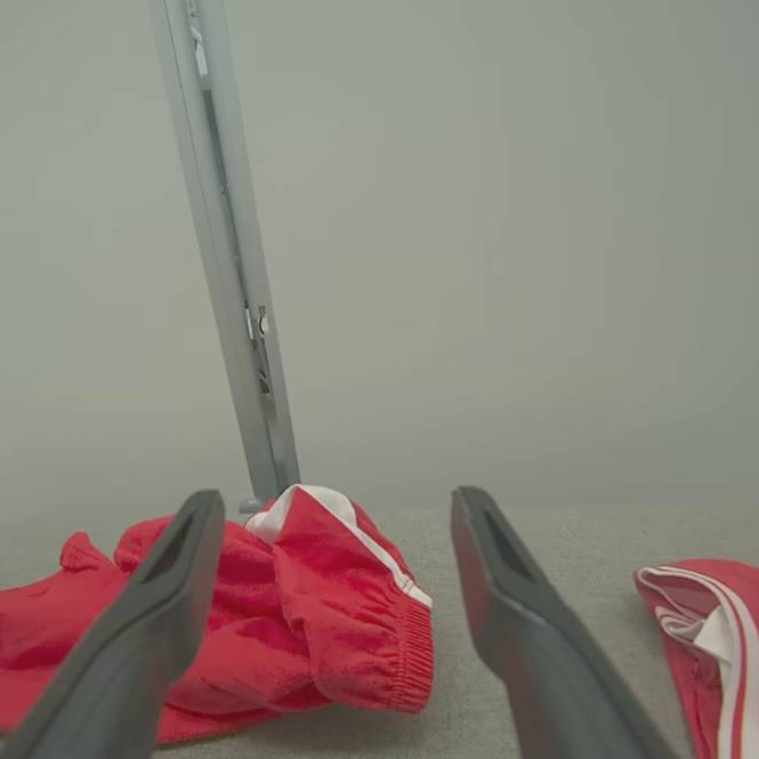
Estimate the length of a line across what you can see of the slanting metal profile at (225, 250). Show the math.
Physical size ≈ 7.3 cm
Edge pixels: (202, 255), (261, 244)
Size in pixels = √((261 − 202)² + (255 − 244)²) = 60 px
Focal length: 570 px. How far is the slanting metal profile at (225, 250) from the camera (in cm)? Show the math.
Distance = focal length × physical size / size in pixels = 570 × 7.3 / 60 = 69.3 cm
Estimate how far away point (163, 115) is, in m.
0.638
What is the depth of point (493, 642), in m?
0.081
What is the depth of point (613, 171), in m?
0.565
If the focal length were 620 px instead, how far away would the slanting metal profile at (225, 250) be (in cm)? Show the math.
Distance = focal length × physical size / size in pixels = 620 × 7.3 / 60 = 75.4 cm
